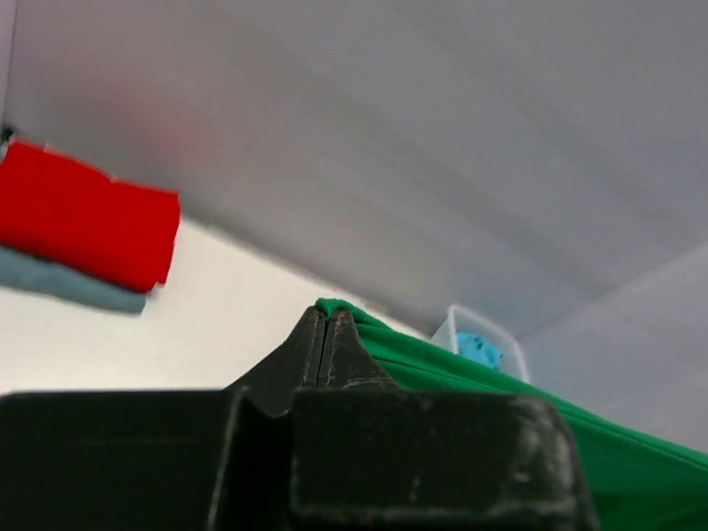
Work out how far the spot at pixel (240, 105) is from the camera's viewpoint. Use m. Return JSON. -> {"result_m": 0.686}
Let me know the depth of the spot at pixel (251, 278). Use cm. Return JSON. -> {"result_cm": 85.6}
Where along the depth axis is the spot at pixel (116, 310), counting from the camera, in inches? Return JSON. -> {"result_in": 25.8}
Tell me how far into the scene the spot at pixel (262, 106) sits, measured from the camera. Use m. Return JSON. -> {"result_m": 0.685}
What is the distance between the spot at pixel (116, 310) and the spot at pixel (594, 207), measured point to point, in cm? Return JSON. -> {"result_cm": 85.0}
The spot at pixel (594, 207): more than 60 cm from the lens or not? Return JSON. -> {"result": true}
